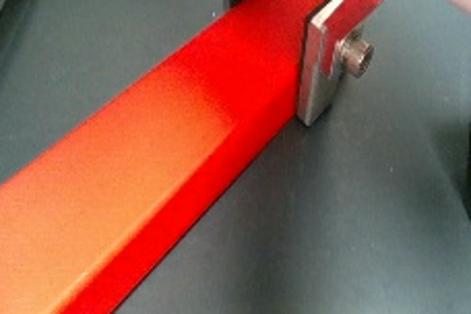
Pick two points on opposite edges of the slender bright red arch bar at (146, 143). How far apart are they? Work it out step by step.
Actual span ≈ 5.4 cm
Edges: (106, 106), (211, 203)
Span in the image = √((211 − 106)² + (203 − 106)²) = 143 px
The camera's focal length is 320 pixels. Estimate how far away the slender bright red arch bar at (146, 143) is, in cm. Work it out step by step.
Distance from the camera = focal length × actual span ÷ span in the image = 320 × 5.4 ÷ 143 = 12.1 cm
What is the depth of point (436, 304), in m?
0.106
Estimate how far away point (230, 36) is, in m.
0.154
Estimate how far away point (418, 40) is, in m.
0.168
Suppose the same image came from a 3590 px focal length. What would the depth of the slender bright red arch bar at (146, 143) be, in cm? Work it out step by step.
Distance from the camera = focal length × actual span ÷ span in the image = 3590 × 5.4 ÷ 143 = 135.6 cm
